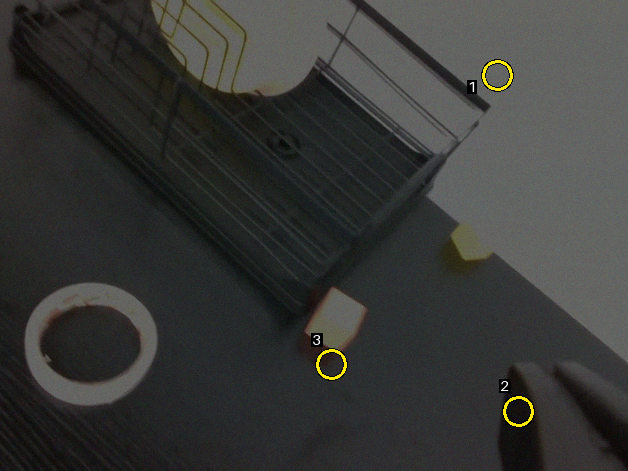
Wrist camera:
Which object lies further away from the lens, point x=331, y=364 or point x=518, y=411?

That would be point x=331, y=364.

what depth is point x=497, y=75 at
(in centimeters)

The depth is 62.8 cm.

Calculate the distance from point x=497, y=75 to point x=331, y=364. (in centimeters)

About 34.7 cm.

